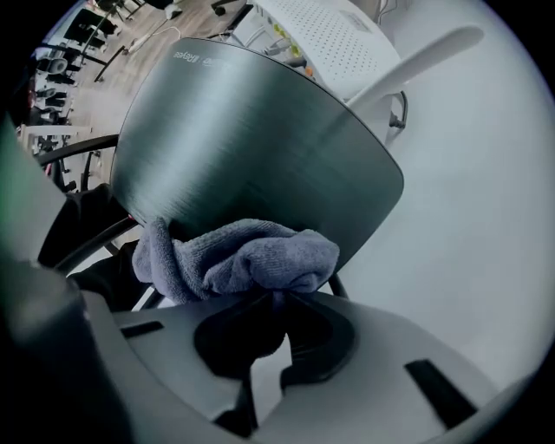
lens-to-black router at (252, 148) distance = 3 inches
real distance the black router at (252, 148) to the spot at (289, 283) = 3 inches
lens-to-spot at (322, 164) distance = 3 inches
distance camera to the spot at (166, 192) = 3 inches
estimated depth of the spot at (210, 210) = 3 inches
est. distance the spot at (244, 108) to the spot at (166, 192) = 3 inches
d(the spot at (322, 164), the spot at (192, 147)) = 3 inches
